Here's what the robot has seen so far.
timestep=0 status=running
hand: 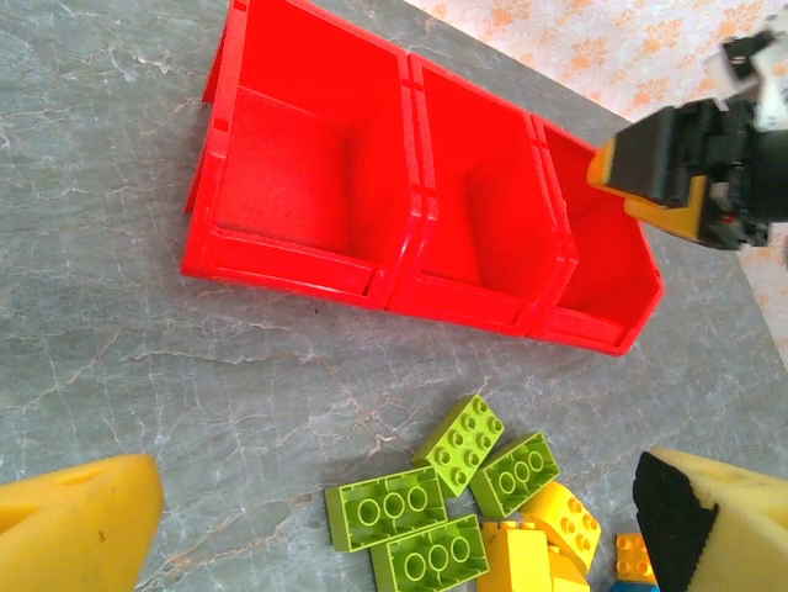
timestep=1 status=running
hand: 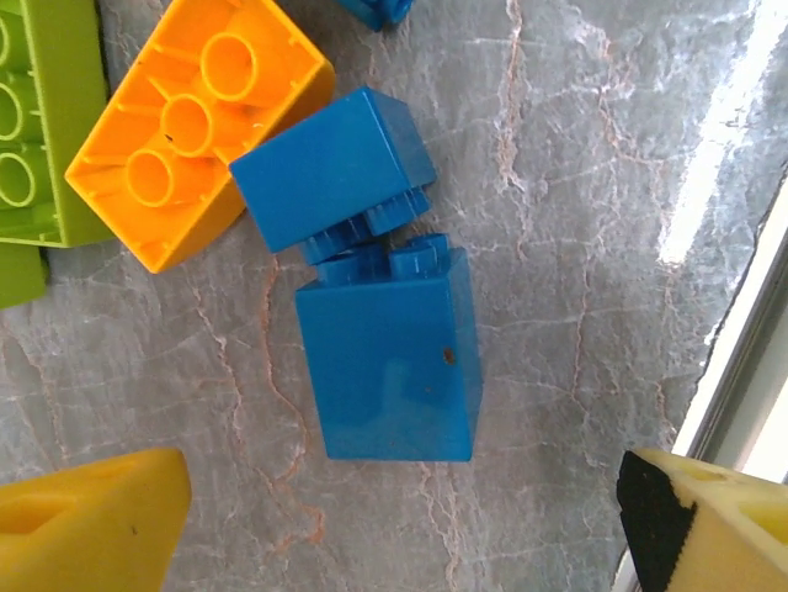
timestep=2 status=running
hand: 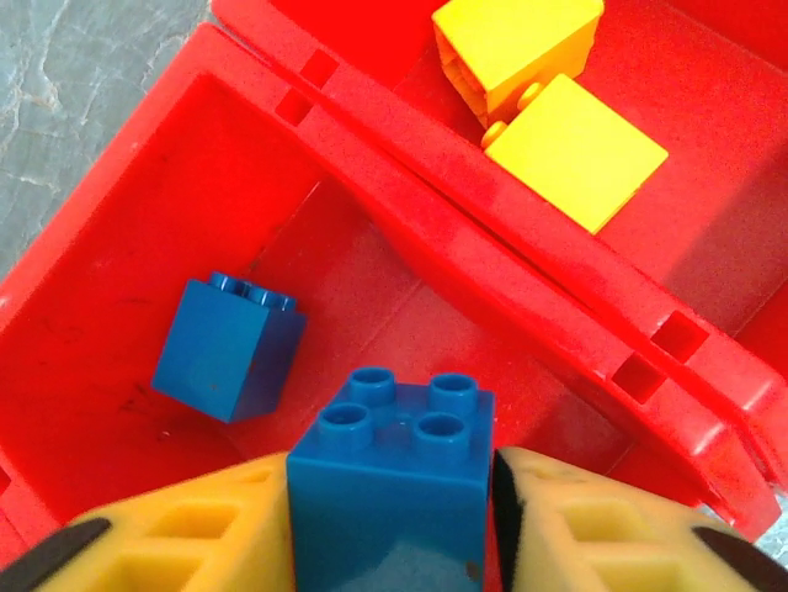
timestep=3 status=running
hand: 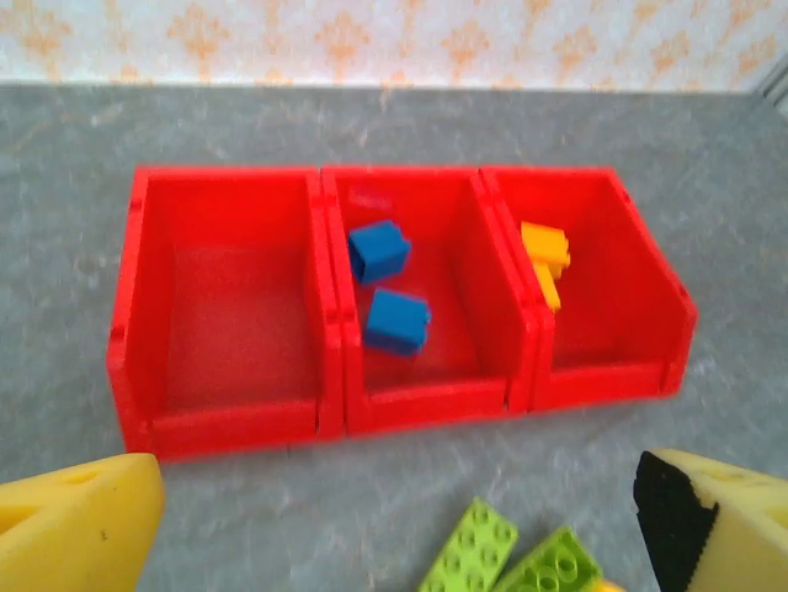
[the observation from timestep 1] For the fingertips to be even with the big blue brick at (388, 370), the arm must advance 1.0 centimetres.
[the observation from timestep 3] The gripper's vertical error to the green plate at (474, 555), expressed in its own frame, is 18.1 centimetres down.
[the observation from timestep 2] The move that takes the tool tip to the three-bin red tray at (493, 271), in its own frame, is 1.9 centimetres to the right, 3.6 centimetres up and 1.6 centimetres forward.
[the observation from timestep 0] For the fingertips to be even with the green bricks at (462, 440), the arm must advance 16.5 centimetres.
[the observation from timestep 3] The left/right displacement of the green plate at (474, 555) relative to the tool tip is 4.7 centimetres to the right.
